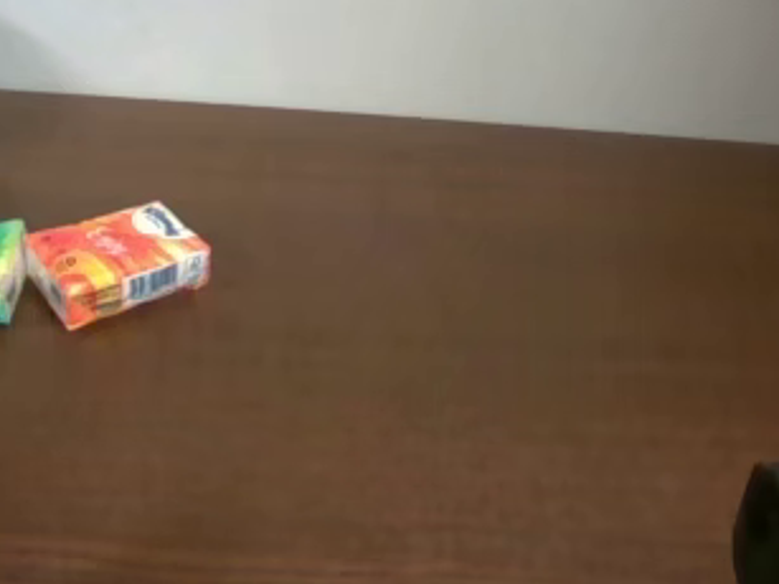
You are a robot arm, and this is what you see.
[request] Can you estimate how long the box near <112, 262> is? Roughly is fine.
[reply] 8 centimetres
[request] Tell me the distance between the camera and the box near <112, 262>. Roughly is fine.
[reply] 39 centimetres
